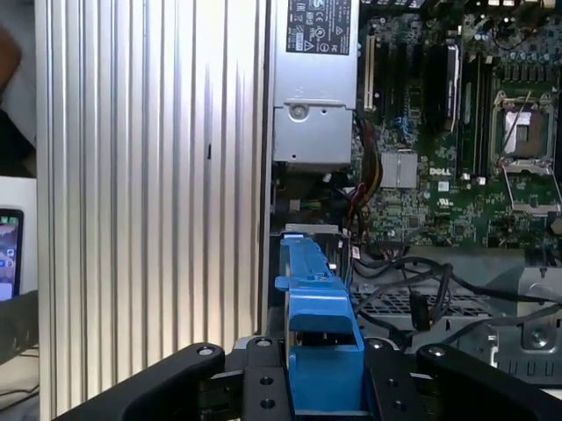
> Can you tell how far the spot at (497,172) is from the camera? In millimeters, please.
434 mm, roughly.
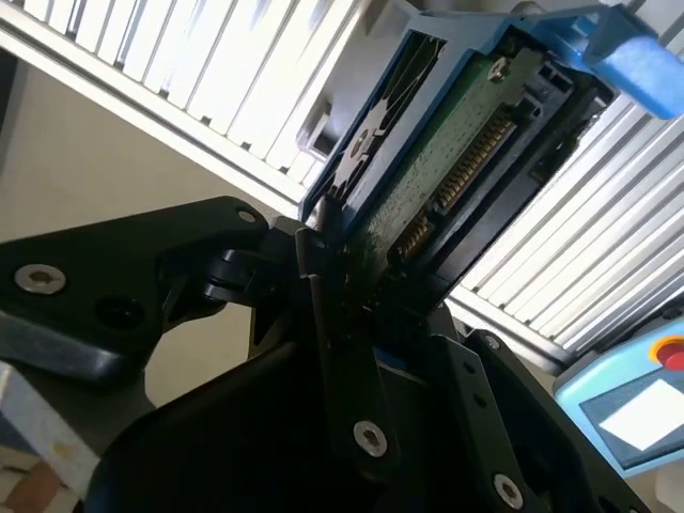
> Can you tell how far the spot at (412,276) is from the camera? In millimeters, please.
109 mm, roughly.
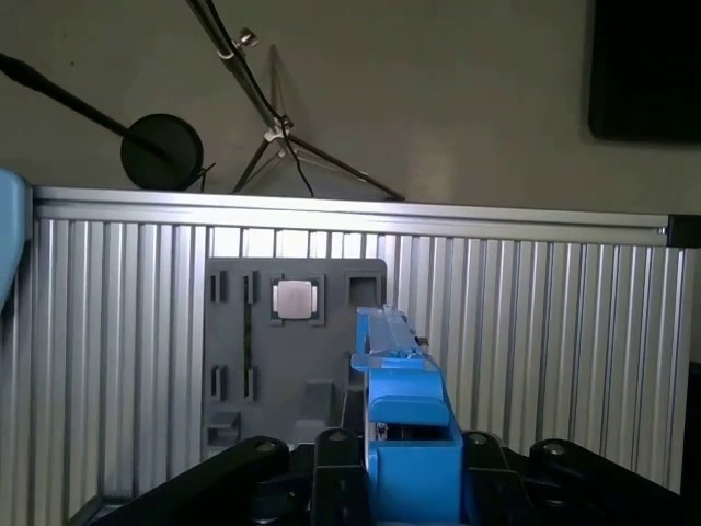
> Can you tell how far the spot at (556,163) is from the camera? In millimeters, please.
1340 mm, roughly.
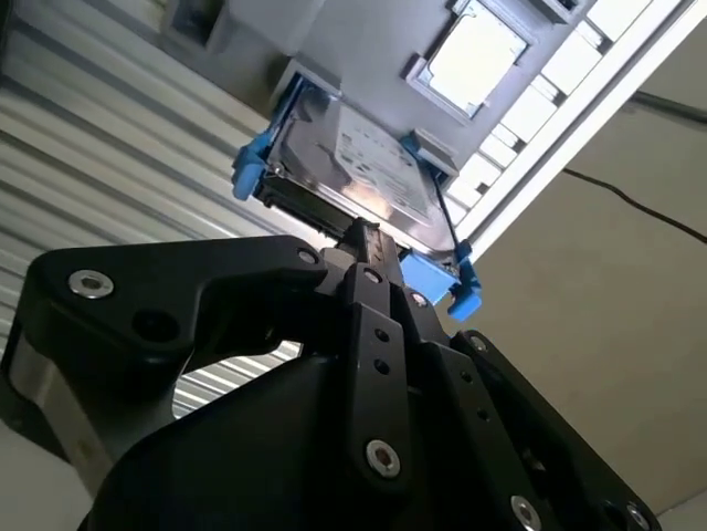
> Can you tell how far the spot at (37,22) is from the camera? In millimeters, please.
281 mm, roughly.
